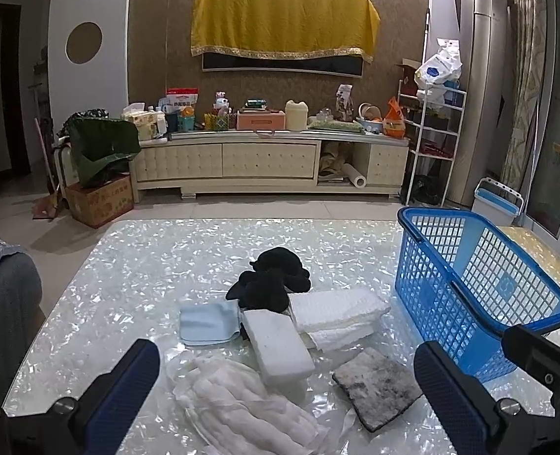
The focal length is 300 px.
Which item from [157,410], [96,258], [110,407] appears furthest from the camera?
[96,258]

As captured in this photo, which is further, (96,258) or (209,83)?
(209,83)

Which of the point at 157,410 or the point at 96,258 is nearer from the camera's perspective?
the point at 157,410

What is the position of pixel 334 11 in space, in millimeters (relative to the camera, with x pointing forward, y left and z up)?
(1509, -327, 1358)

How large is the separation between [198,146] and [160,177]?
0.971 ft

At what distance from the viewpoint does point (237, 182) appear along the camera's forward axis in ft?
5.644

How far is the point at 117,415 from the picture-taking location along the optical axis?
0.217ft

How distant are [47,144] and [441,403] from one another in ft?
7.466

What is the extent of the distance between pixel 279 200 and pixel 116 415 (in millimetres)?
1708

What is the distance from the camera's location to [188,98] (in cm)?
154.2

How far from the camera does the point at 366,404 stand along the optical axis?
0.855 ft

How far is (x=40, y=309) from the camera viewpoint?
581mm

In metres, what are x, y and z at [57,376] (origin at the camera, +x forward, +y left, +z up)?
(0.264, 0.280, -0.177)

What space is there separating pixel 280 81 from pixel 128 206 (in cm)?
119.3

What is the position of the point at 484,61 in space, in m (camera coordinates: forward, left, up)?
(1.398, -1.305, 1.110)

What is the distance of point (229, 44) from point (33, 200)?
1860 millimetres

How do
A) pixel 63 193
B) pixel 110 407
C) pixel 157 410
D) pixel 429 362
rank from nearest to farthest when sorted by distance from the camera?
pixel 110 407 < pixel 429 362 < pixel 157 410 < pixel 63 193

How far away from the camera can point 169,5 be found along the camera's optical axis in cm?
144.6

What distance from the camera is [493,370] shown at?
25.5cm

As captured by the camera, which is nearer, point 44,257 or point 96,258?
point 96,258

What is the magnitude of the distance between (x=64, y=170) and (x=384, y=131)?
196.0cm

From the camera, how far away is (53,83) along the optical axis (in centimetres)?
151.3

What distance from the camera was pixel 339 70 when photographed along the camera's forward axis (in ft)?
5.626
